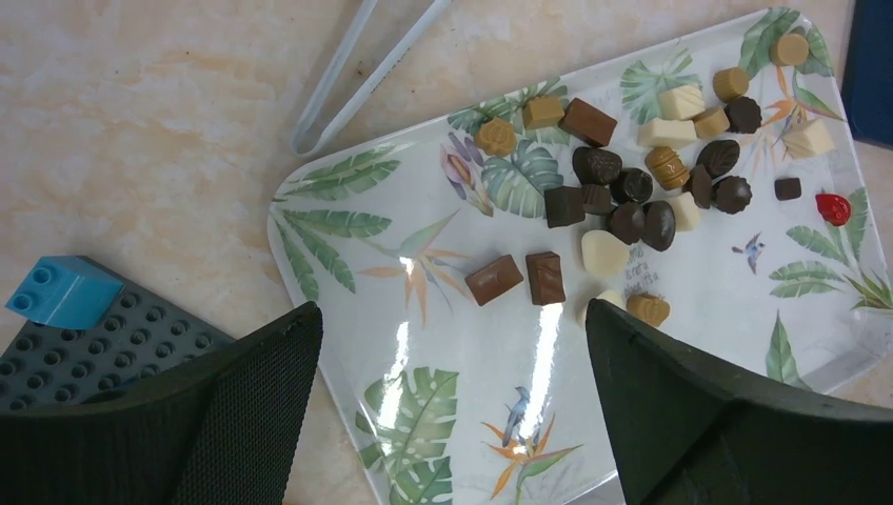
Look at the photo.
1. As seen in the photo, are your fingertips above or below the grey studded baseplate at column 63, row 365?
above
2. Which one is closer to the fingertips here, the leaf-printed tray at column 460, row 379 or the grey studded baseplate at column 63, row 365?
the leaf-printed tray
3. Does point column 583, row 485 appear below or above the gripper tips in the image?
below
